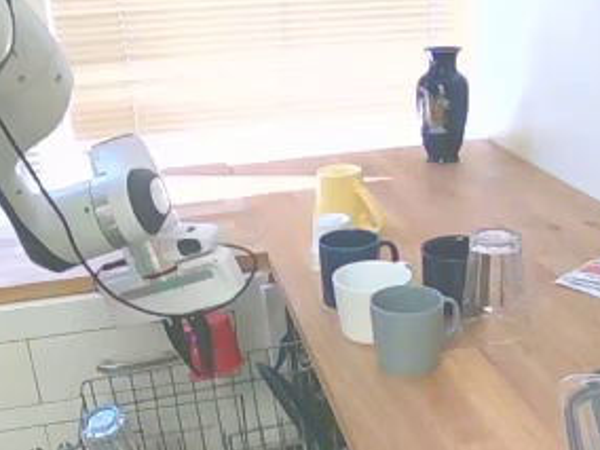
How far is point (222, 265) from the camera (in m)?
1.11
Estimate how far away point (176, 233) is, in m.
1.11
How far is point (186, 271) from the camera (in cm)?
113.0
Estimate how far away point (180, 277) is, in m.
1.13
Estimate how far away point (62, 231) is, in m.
0.99
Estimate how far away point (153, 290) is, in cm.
114.5
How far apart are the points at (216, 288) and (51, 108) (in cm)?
38.1
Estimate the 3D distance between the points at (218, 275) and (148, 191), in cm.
16.9
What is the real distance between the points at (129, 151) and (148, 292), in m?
0.20
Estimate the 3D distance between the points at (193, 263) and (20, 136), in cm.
33.1
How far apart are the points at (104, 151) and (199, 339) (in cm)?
29.6
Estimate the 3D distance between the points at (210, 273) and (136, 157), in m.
0.18
